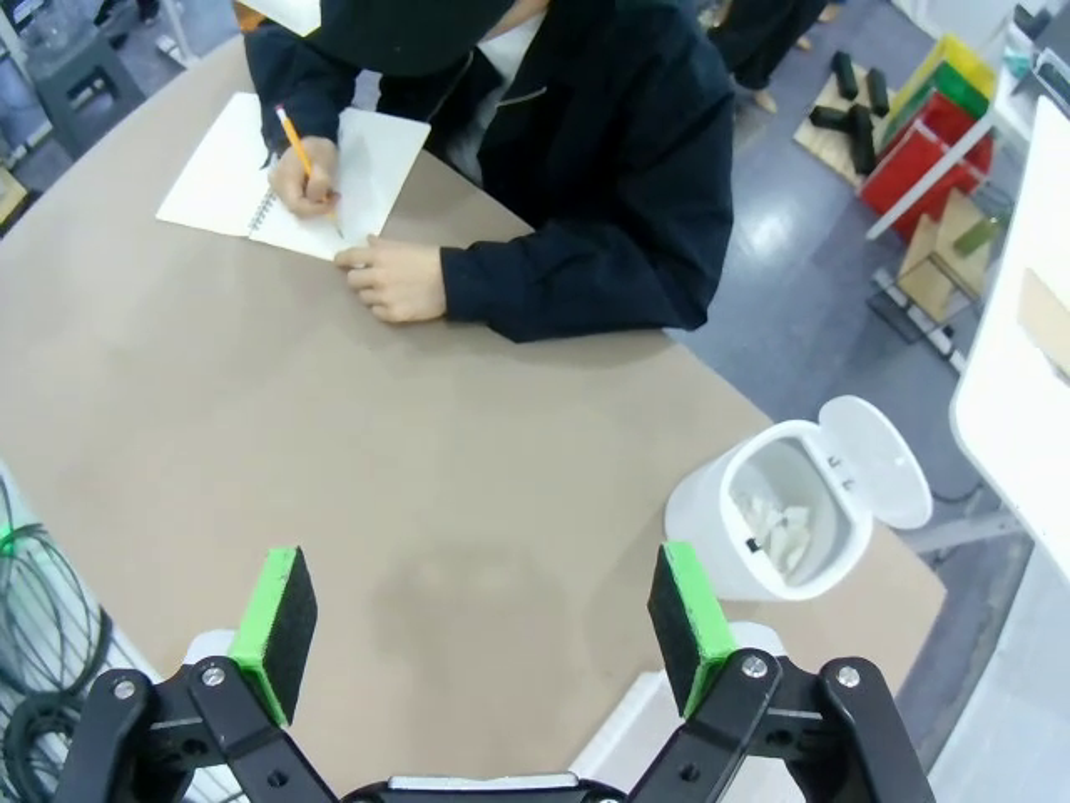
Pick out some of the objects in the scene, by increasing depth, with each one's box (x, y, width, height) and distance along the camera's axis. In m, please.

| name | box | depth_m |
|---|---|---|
| white trash bin | [664, 396, 269, 205] | 0.527 |
| white table | [0, 38, 943, 753] | 0.545 |
| spiral notebook | [157, 94, 273, 167] | 0.606 |
| white table | [910, 99, 160, 476] | 0.665 |
| white table | [866, 65, 169, 176] | 1.129 |
| gray stool | [28, 27, 117, 132] | 1.234 |
| red bin | [859, 92, 136, 149] | 1.634 |
| yellow bin | [889, 35, 107, 84] | 1.696 |

